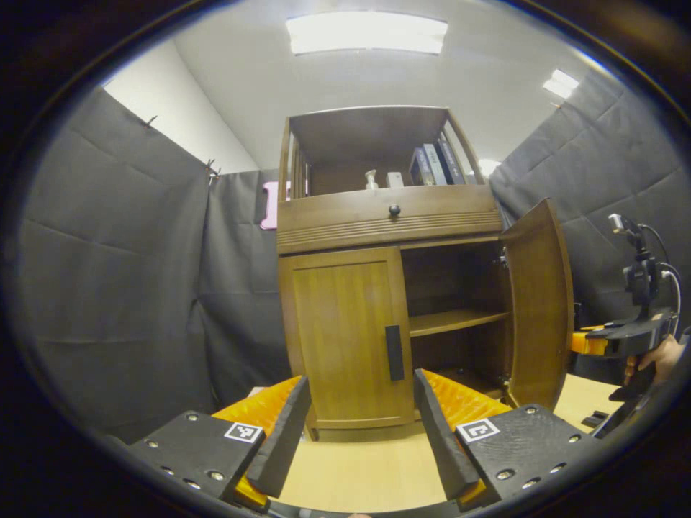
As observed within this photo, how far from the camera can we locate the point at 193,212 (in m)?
1.091

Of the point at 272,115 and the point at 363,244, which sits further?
the point at 272,115

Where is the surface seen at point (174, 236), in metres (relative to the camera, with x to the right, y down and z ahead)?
(-0.863, -0.131, 0.923)

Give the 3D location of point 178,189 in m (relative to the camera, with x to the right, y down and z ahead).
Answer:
(-0.938, -0.438, 0.981)

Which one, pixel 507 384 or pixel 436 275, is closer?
pixel 507 384

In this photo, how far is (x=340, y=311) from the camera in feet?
1.742

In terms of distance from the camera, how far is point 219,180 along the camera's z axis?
4.237 ft

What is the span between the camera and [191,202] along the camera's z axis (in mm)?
1082

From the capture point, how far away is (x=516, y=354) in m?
0.413

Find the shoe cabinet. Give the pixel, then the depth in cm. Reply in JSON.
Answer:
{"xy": [389, 216], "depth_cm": 56.9}

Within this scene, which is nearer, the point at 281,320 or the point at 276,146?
the point at 281,320

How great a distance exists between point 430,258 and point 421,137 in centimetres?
61.8

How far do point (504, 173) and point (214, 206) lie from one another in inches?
68.84

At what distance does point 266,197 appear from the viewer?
1283 mm

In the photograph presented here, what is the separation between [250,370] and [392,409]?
842mm

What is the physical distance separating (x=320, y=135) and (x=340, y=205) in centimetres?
52.8

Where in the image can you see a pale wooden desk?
(360,475)

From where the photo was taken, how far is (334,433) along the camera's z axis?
1.578 feet

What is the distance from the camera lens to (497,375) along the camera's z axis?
0.523 metres
